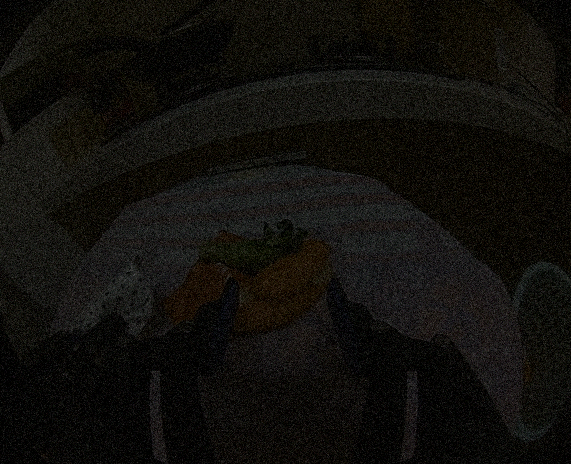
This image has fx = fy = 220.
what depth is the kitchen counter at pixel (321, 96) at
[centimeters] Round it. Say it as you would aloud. twenty-one centimetres
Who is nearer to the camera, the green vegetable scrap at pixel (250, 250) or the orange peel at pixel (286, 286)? the orange peel
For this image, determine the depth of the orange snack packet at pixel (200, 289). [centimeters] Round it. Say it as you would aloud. seventeen centimetres
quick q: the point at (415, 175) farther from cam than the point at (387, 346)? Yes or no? yes
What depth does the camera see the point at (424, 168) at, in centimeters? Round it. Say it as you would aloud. twenty-eight centimetres
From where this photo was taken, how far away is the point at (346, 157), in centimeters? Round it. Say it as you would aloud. twenty-eight centimetres
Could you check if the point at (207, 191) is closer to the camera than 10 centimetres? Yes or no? no
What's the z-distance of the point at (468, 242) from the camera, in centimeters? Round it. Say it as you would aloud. forty centimetres
